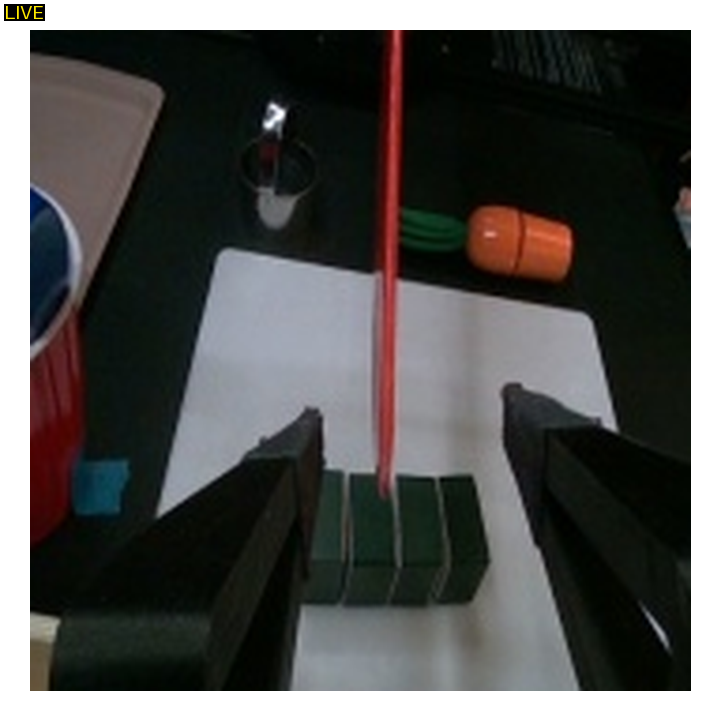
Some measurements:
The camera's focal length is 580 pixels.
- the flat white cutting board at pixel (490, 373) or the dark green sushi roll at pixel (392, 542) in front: The dark green sushi roll.
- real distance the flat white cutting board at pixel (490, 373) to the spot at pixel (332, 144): 224 millimeters.
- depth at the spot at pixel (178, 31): 573 millimeters.
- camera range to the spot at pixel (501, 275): 465 millimeters.
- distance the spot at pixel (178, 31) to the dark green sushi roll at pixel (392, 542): 467 millimeters.
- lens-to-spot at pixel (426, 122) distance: 564 millimeters.
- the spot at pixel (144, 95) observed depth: 499 millimeters.
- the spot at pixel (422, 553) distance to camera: 278 millimeters.
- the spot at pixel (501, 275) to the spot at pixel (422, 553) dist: 239 millimeters.
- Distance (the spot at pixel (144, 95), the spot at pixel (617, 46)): 612 millimeters.
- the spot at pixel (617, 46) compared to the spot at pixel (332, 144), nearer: The spot at pixel (332, 144).
